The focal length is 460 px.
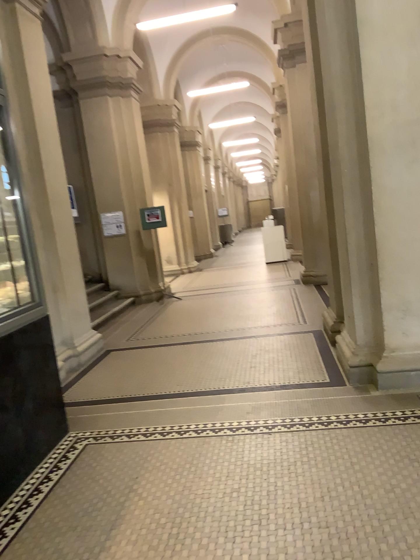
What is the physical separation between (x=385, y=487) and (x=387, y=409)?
0.92 metres

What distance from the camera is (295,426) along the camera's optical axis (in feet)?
10.3

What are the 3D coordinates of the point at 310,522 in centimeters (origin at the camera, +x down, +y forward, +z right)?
(114, 217, 47)

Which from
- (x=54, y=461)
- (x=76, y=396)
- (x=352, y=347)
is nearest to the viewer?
(x=54, y=461)

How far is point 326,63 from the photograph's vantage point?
3635mm

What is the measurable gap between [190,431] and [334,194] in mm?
2163

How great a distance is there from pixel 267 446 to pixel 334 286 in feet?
5.80

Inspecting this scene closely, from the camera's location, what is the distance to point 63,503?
2607 mm

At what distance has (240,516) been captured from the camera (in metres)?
2.28

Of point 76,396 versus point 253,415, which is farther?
point 76,396

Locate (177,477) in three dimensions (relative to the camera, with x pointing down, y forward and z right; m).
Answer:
(1.16, 2.71, -0.20)

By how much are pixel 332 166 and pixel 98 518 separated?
2962 millimetres

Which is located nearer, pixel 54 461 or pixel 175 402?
pixel 54 461

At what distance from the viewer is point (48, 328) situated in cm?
347

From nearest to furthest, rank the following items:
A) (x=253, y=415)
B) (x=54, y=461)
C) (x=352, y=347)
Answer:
(x=54, y=461) → (x=253, y=415) → (x=352, y=347)

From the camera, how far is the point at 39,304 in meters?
3.42

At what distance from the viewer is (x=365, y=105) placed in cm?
342

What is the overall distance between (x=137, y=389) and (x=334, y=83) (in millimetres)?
3054

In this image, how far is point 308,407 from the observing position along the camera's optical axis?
11.2ft

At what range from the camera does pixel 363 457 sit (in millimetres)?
2660

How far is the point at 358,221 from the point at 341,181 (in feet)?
1.12

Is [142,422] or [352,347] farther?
[352,347]

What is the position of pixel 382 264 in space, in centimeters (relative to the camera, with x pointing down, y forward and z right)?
(-10, 349, 129)
